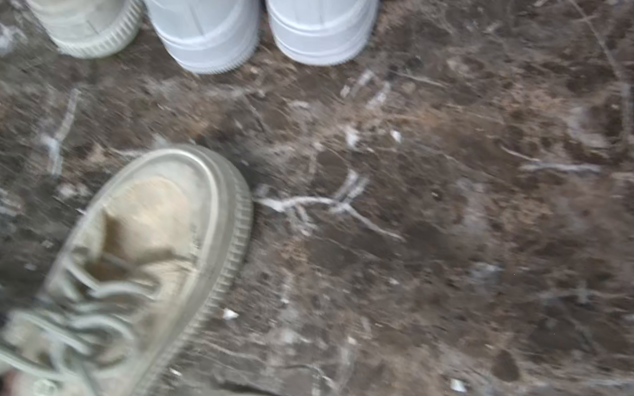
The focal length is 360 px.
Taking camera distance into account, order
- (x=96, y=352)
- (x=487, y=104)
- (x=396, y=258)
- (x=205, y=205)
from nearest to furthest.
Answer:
1. (x=96, y=352)
2. (x=205, y=205)
3. (x=396, y=258)
4. (x=487, y=104)

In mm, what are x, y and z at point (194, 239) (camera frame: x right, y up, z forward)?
(-73, -24, 205)

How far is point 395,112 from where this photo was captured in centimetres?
26.8

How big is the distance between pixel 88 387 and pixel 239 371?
0.293 feet

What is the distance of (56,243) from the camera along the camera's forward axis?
0.26 meters

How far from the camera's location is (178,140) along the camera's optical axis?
0.28 m

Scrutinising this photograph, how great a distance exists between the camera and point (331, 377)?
0.22m

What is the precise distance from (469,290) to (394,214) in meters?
0.07

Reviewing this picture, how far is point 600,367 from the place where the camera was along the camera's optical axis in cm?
21.0

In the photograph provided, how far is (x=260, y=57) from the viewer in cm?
29.1

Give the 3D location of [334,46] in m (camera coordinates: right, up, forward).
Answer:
(0.011, 0.097, 0.260)

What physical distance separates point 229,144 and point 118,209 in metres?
0.09

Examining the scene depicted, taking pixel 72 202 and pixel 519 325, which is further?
pixel 72 202

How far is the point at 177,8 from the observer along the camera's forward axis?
228mm

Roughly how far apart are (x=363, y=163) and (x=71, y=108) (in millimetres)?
244

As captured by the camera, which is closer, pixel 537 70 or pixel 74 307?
pixel 74 307

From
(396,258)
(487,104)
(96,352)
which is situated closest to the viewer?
(96,352)

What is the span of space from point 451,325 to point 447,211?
2.75 inches

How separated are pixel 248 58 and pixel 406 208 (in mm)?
165

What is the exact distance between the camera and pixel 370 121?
0.876ft

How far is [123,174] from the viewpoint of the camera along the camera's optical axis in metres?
0.22

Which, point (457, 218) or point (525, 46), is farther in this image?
point (525, 46)

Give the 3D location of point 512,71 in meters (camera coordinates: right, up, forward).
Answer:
(0.137, 0.082, 0.270)
